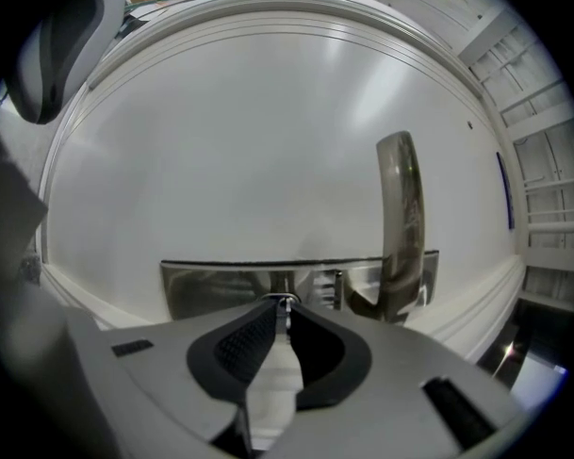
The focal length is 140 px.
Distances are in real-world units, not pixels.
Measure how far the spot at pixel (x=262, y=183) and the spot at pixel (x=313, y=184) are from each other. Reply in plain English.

I'd say 4.5 centimeters.

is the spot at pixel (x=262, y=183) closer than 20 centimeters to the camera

yes

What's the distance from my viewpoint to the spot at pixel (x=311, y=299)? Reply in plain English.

Its depth is about 11.4 centimeters.

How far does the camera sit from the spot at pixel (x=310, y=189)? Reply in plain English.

The depth is 12.3 centimeters.

